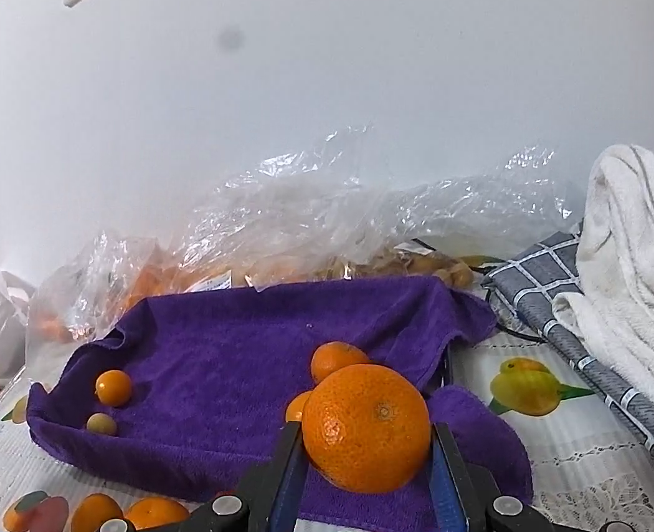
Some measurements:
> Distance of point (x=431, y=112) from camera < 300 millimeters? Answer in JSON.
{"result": false}
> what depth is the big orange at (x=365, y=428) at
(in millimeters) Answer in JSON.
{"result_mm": 93}
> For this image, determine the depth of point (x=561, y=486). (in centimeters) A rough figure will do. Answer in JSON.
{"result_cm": 15}
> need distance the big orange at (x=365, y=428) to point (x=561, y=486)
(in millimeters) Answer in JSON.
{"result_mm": 145}
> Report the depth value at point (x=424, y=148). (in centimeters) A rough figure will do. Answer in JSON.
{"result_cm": 41}
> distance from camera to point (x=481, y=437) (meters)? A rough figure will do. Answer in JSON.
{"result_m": 0.16}
